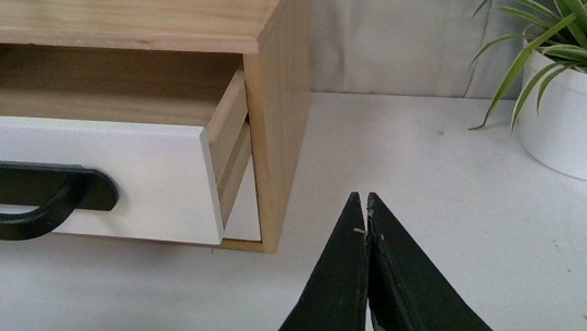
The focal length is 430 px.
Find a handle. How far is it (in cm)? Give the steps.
Location: (34, 197)
Opposite edges: (40, 236), (44, 164)
Size in the image = √((44 − 40)² + (236 − 164)²) = 72 px
Physical size ≈ 3.7 cm
Distance from the camera = focal length × physical size ÷ size in the image = 430 × 3.7 ÷ 72 = 22.1 cm
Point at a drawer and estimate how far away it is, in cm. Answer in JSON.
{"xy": [153, 176], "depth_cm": 22.8}
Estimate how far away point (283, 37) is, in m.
0.377
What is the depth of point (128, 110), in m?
0.361
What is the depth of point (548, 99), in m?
0.461
